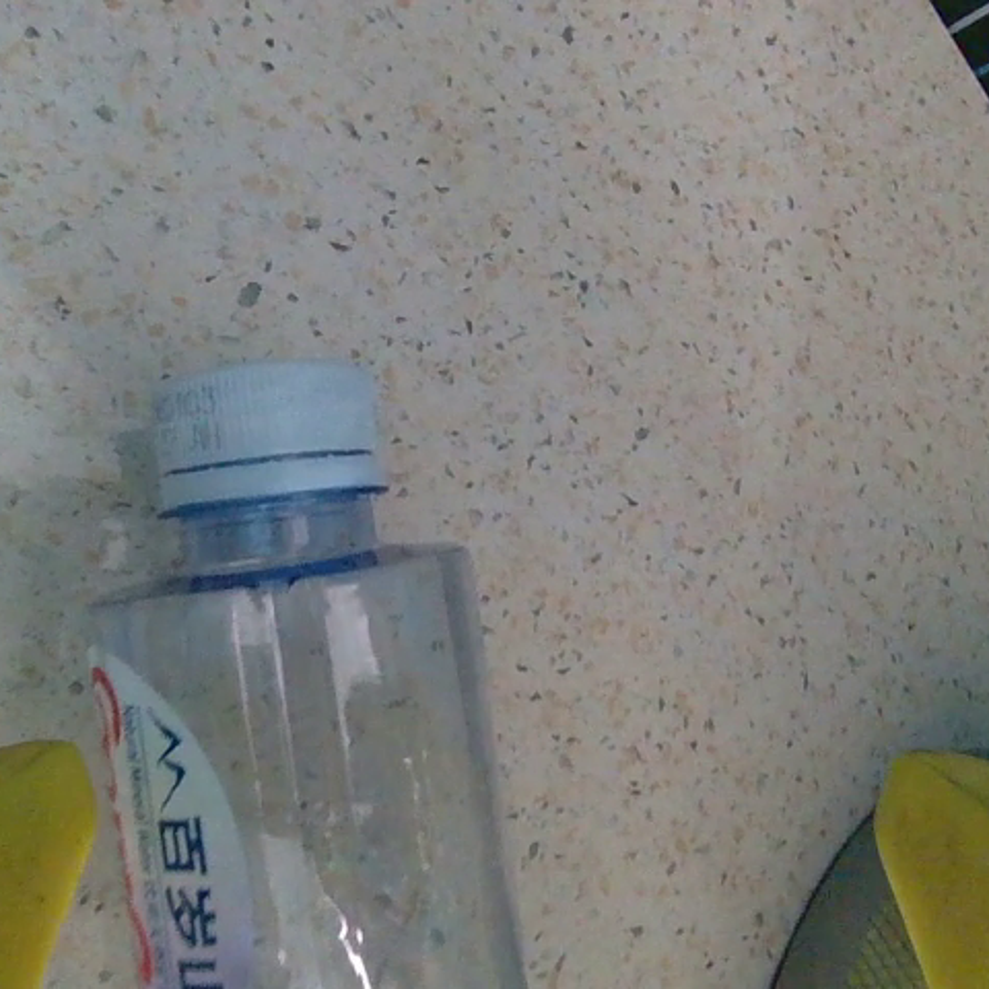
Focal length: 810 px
From the wrist camera view, is the red-and-white label at (186, 864) on the gripper's left side? Format: JSON
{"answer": true}
From the wrist camera view, is the white cap at (262, 427) on the gripper's left side? Format: JSON
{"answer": true}
How big a vertical shift, in the gripper's own frame, aims the gripper at the white cap at (262, 427)? Use m. A rough figure will do. Format: JSON Count up as positive.
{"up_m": 0.03}
Distance of the white cap at (262, 427) from the lens? Use m. A rough figure will do. Format: JSON
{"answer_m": 0.10}
For this image, determine the depth of the red-and-white label at (186, 864). Use m. A rough figure will do. Format: JSON
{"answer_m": 0.09}
